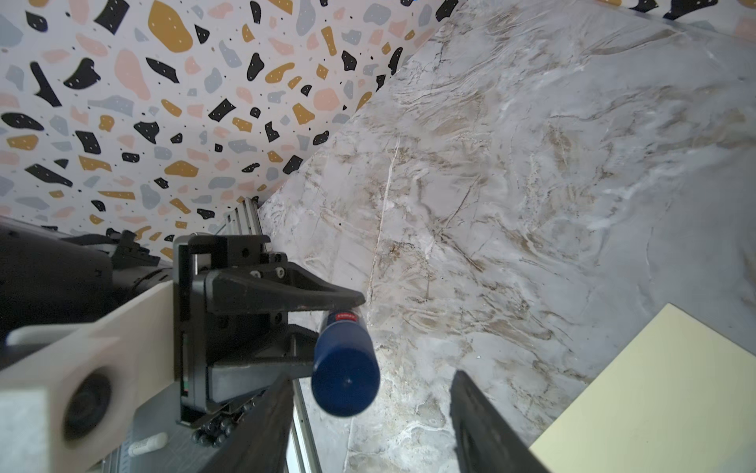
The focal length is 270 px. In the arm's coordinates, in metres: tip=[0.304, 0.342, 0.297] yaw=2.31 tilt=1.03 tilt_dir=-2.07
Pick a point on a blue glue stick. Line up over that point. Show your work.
Blue glue stick: pixel (346, 369)
Going straight down, the gripper lands at: (377, 385)
Offset right in the picture ≈ -0.009 m
Offset up in the picture ≈ 0.005 m
Picture right, in the arm's axes = (cos(yaw), sin(yaw)) = (cos(2.31), sin(2.31)) = (-0.674, 0.739)
Picture up, in the arm's axes = (-sin(yaw), cos(yaw)) = (-0.739, -0.674)
Move = offset right * picture right + offset up * picture up = -0.009 * (-0.674, 0.739) + 0.005 * (-0.739, -0.674) = (0.002, -0.010) m
New position = tip + move = (0.304, 0.342) + (0.002, -0.010) = (0.306, 0.332) m
Distance to move = sqrt(0.002^2 + (-0.010)^2) = 0.010 m
Already lined up (within 0.02 m)? 0.010 < 0.02, so yes
